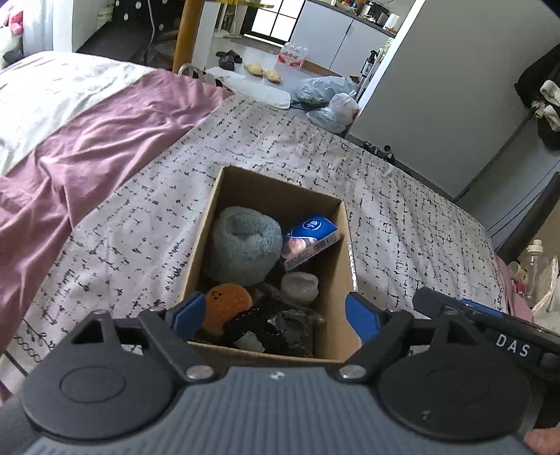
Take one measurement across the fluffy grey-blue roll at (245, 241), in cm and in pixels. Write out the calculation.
True span ≈ 8.3 cm
Endpoints: (236, 284), (252, 209)
Apparent span = √((252 - 236)² + (284 - 209)²) = 77 px
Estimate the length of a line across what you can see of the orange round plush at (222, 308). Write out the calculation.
True span ≈ 3.4 cm
Endpoints: (207, 293), (232, 318)
Apparent span = √((232 - 207)² + (318 - 293)²) = 35 px
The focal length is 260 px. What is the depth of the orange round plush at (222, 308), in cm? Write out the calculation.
Distance from the camera = focal length · true span / apparent span = 260 · 3.4 / 35 = 25.3 cm
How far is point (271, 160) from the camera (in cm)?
47.4
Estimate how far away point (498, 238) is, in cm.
99.9
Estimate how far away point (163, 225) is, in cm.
31.6
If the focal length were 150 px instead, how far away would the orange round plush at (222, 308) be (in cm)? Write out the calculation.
Distance from the camera = focal length · true span / apparent span = 150 · 3.4 / 35 = 14.6 cm
